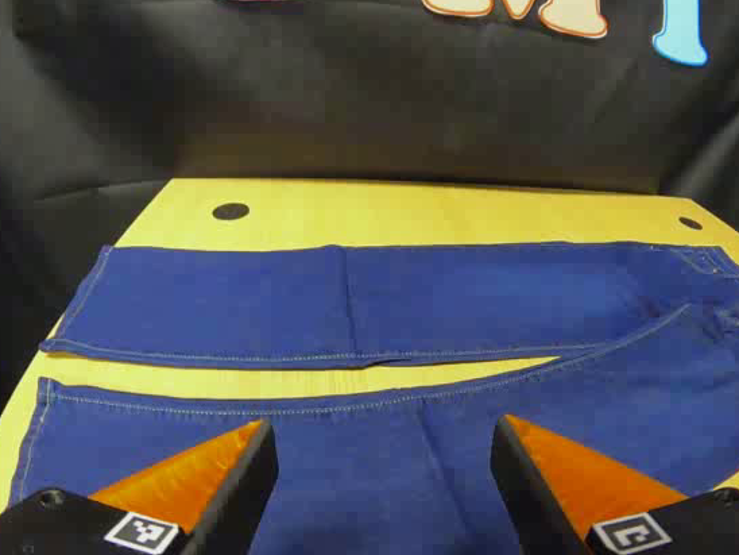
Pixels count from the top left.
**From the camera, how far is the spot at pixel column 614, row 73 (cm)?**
That's 54 centimetres.

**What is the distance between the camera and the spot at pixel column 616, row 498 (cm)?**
The camera is 8 centimetres from the spot at pixel column 616, row 498.

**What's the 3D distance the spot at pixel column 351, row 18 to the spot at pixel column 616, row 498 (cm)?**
It's about 59 centimetres.

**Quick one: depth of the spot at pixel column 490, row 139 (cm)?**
Close to 62 centimetres.

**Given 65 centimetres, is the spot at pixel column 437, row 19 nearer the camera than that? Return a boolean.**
True

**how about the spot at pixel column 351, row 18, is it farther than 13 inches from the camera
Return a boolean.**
True

